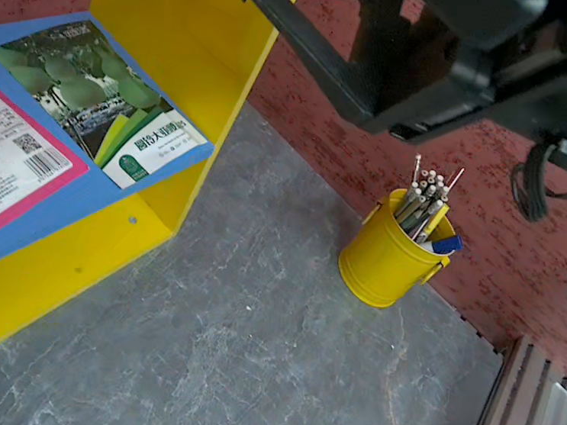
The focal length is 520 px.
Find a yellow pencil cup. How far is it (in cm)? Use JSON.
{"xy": [387, 265], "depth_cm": 61.5}
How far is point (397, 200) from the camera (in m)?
0.632
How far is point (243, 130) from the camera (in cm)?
77.7
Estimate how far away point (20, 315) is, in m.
0.463
